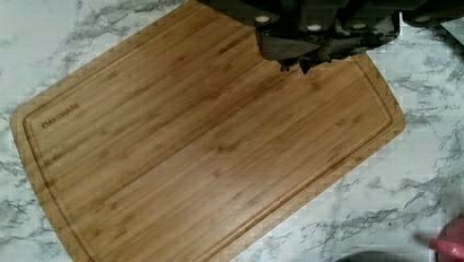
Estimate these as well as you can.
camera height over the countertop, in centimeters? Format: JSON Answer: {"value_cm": 41.3}
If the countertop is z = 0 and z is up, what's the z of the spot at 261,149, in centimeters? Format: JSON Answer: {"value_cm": 1.5}
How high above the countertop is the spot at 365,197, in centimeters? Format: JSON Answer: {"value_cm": 0.0}
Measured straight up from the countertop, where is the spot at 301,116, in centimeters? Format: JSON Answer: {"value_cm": 1.6}
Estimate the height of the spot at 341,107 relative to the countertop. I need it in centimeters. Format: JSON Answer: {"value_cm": 1.5}
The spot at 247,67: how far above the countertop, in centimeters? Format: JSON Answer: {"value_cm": 1.7}
